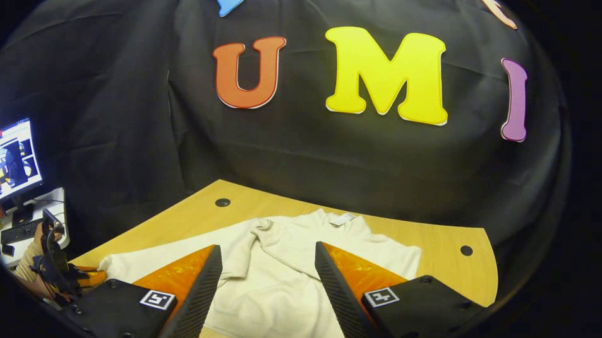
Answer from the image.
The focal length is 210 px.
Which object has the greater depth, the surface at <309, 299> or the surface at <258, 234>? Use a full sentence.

Measured from the camera, the farther of the surface at <309, 299> and the surface at <258, 234> is the surface at <258, 234>.

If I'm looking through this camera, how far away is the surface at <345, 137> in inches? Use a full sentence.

The camera sees the surface at <345, 137> at a depth of 23.6 inches.

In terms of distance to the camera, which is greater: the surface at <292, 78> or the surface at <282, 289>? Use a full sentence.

Comparing how far the surface at <292, 78> and the surface at <282, 289> are from the camera, the farther is the surface at <292, 78>.

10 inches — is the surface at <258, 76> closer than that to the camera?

No.

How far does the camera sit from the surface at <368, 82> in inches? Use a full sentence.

The surface at <368, 82> appears at a camera distance of 20.1 inches.

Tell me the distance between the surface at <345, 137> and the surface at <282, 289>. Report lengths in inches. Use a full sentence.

The vector from the surface at <345, 137> to the surface at <282, 289> has a length of 19.4 inches.

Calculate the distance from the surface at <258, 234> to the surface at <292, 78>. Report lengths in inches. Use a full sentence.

The 3D distance between the surface at <258, 234> and the surface at <292, 78> comes to 21.3 inches.

